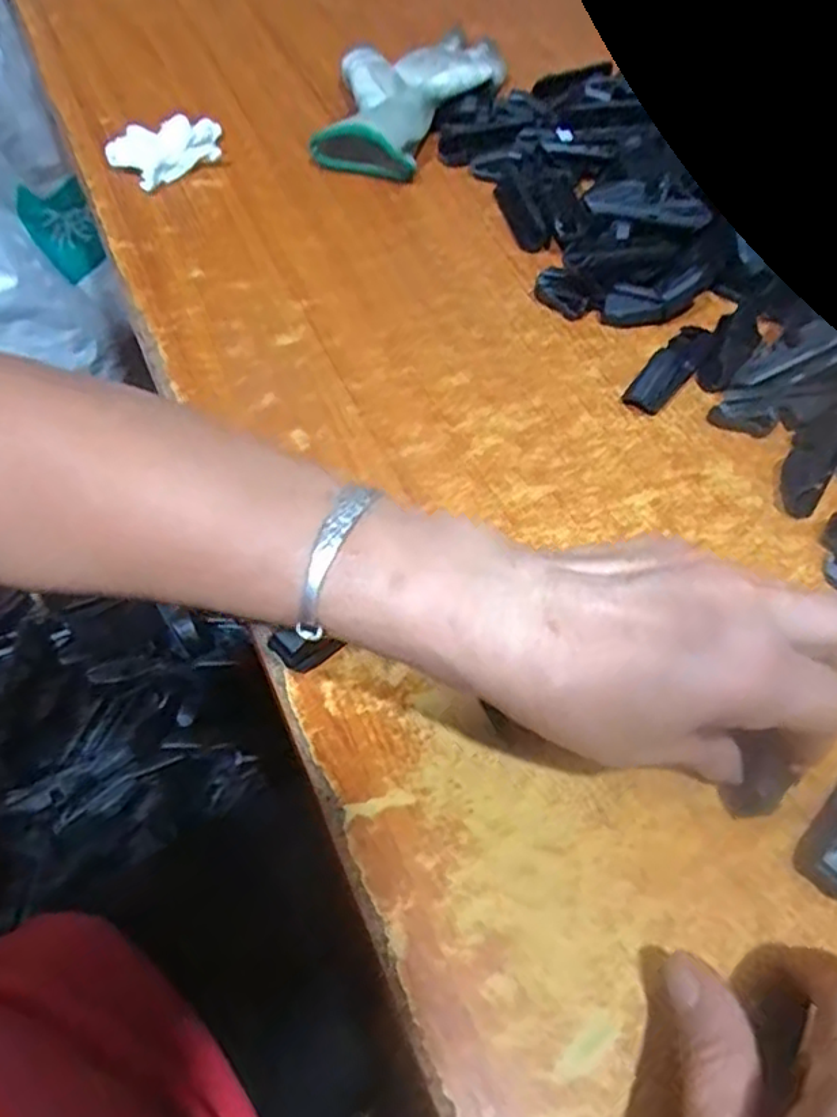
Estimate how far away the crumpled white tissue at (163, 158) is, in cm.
51.0
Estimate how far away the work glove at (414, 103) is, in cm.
55.8
